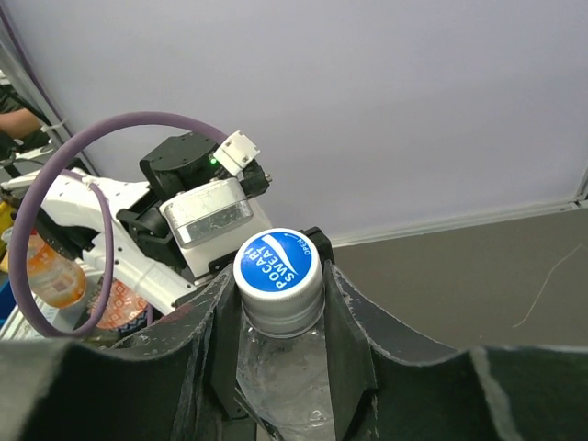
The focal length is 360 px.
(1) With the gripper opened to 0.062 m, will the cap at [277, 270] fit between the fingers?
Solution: Yes.
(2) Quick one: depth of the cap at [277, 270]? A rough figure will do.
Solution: Roughly 0.12 m.
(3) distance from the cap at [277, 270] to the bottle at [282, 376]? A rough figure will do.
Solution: Roughly 0.05 m.
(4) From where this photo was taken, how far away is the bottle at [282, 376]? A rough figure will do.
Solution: Roughly 0.15 m.
